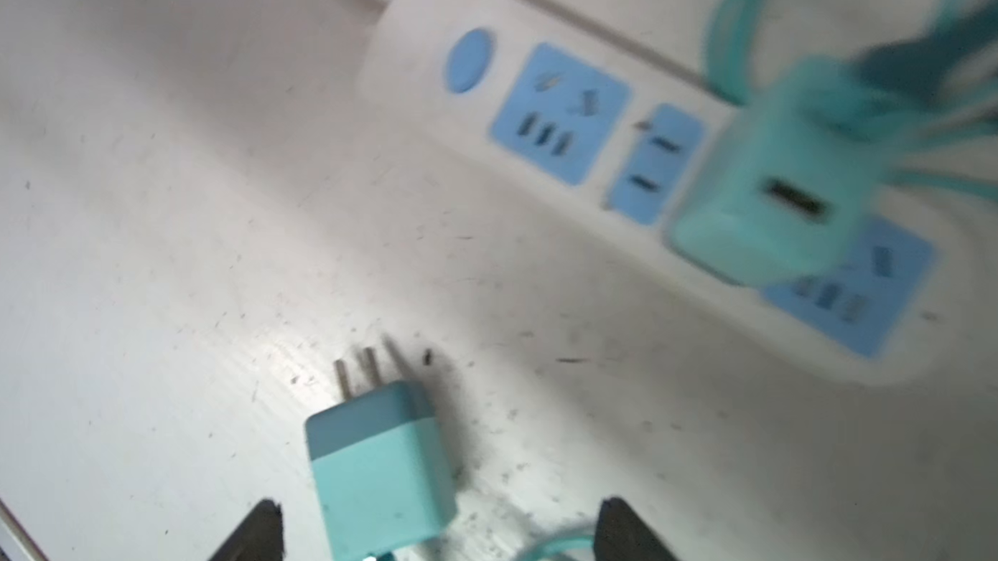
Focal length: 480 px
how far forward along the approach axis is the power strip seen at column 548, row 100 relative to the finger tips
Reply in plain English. Projected onto the approach axis, the distance from the fingertips to the power strip comes to 9.5 centimetres.
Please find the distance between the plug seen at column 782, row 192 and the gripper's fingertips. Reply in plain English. The plug seen at column 782, row 192 is located 9.3 centimetres from the end effector's fingertips.
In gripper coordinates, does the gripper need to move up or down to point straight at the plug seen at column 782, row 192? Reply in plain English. For pointing at the plug seen at column 782, row 192, the required vertical shift in the tool frame is up.
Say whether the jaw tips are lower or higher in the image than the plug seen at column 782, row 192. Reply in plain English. The jaw tips are lower in the image.
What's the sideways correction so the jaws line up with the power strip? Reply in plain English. In the left-right direction, the power strip is displaced from the claw by 3.5 centimetres right.
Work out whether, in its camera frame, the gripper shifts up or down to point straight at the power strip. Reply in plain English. Pointing the TCP at the power strip means moving it in the image up.
